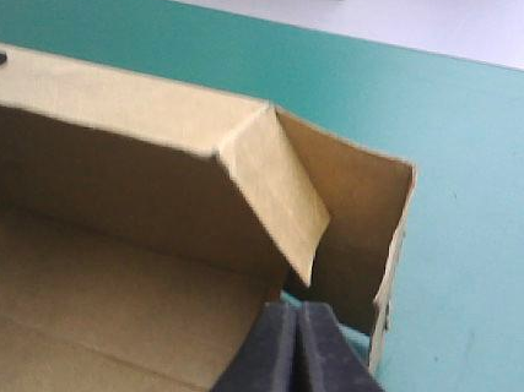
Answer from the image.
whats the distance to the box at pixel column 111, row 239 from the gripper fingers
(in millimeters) 433 mm.
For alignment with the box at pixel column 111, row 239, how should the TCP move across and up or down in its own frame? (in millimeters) Left 156 mm and down 156 mm.
